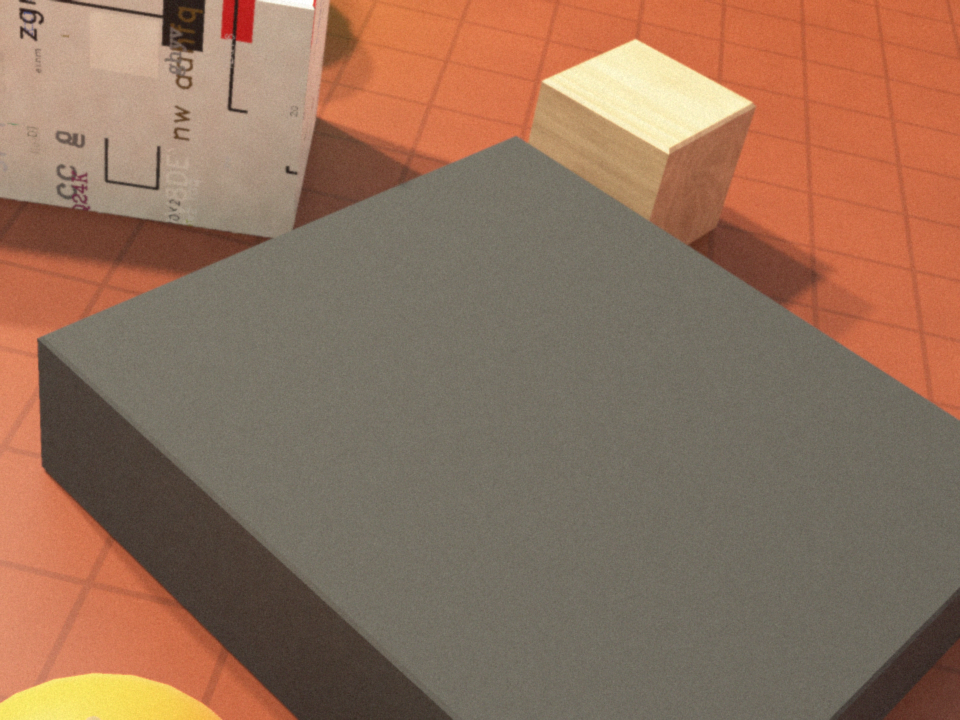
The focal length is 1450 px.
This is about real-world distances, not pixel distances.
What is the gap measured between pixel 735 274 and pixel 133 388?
209 millimetres

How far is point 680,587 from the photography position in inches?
11.21

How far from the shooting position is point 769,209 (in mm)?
475

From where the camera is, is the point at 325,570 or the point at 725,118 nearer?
the point at 325,570

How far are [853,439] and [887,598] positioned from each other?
1.86 inches

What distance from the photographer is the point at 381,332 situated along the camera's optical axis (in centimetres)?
32.9

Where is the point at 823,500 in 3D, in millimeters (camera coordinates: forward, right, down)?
(311, 74, 30)

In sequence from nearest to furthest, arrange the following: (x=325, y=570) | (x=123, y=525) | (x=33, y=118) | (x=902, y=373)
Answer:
1. (x=325, y=570)
2. (x=123, y=525)
3. (x=33, y=118)
4. (x=902, y=373)

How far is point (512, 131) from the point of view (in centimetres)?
48.5

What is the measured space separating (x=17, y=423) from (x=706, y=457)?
0.162 meters

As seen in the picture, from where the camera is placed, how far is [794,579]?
29.2 cm

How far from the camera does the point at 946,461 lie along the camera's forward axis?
328 millimetres

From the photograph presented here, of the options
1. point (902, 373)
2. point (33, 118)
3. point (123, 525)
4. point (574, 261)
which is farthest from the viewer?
point (902, 373)

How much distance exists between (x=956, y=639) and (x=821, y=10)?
338mm

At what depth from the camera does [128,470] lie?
11.95 inches

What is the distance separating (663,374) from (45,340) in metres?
0.138

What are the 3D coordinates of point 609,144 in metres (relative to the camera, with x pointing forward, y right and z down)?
(0.414, 0.037, -0.062)

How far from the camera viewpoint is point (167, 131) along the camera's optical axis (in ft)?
1.293

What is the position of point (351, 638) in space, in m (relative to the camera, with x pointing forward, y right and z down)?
(0.266, -0.024, 0.051)

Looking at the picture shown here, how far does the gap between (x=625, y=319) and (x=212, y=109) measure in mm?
128

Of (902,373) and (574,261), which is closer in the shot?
(574,261)

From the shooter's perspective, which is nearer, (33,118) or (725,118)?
(33,118)

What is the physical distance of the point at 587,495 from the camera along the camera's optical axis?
0.984 feet
